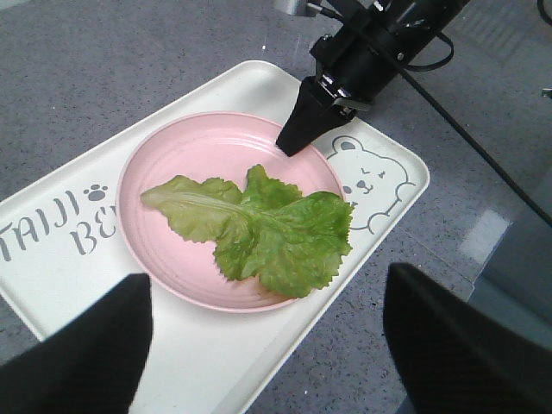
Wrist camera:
> If you had to point to where the tray at (64, 254) isn't, would you point left or right of centre?
Right
> If the robot shifts sideways to the camera's right, does it go toward or away from the tray at (64, 254)?
Away from
